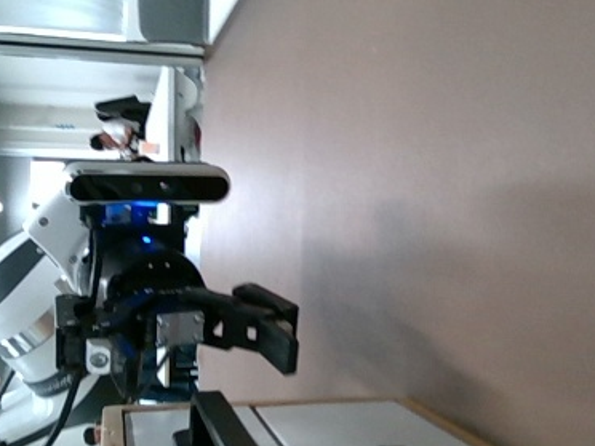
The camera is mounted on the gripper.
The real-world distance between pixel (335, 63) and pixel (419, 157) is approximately 7.8 inches.
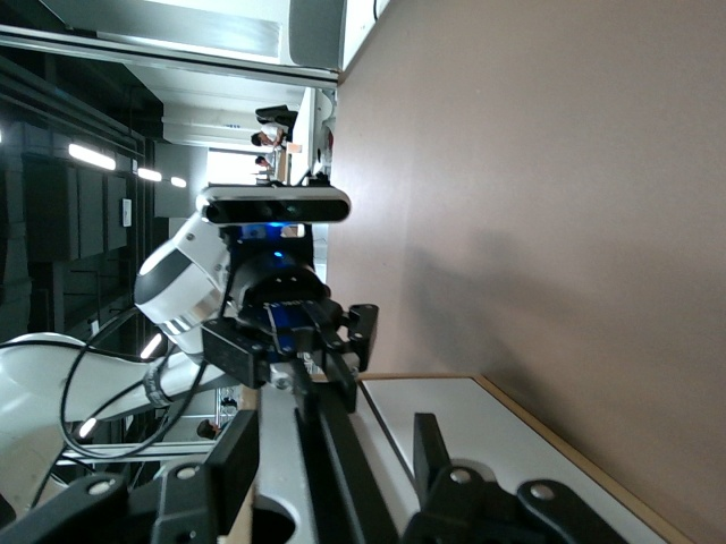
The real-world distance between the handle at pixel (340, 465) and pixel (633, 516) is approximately 5.9 inches.
